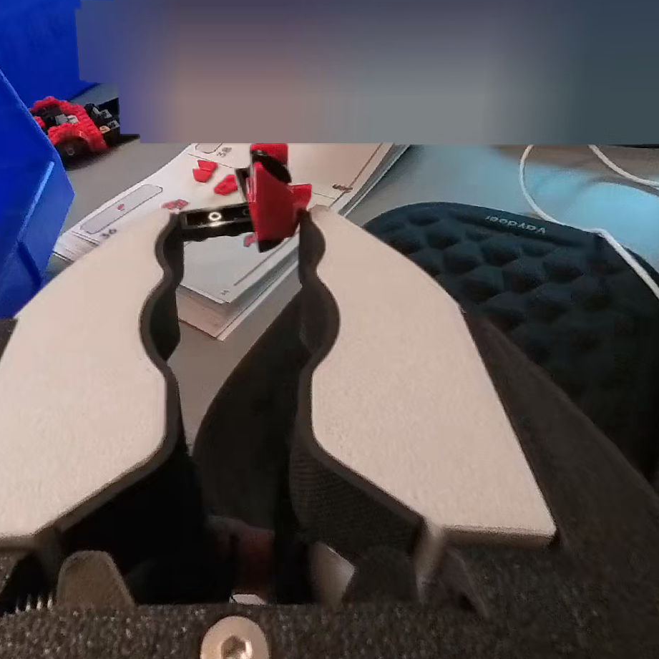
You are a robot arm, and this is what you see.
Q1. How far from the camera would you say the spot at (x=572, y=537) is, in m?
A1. 0.071m

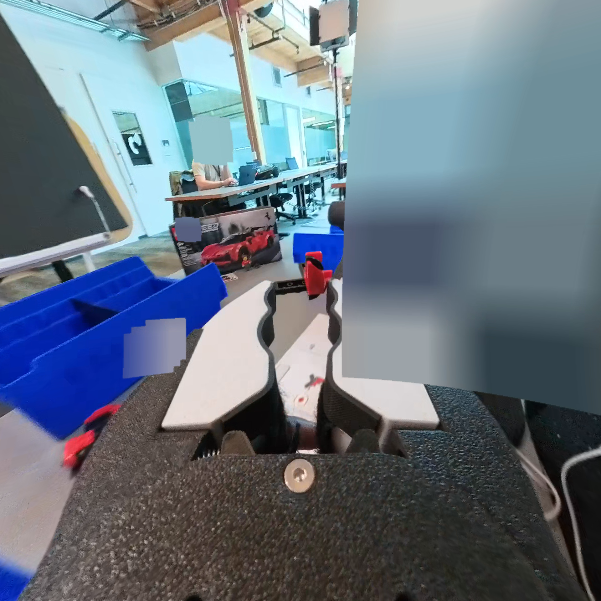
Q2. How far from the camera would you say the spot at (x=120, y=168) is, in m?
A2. 4.244m

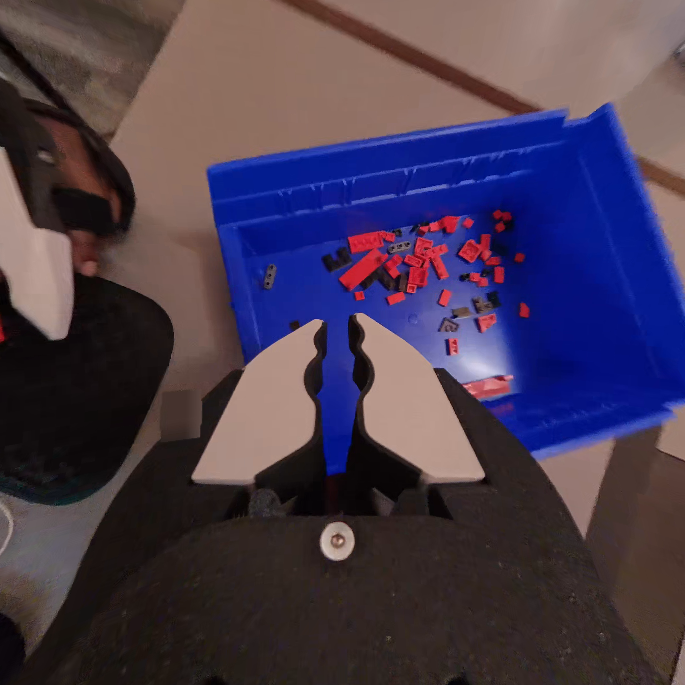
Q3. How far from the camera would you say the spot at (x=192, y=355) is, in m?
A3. 0.261m

